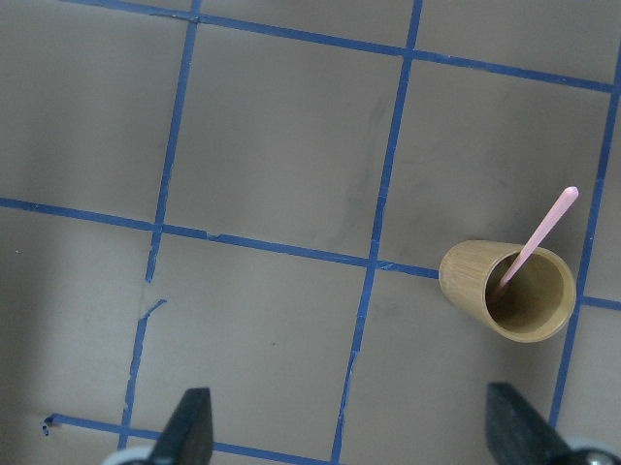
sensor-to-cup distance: 0.424 meters.
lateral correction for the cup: Right.
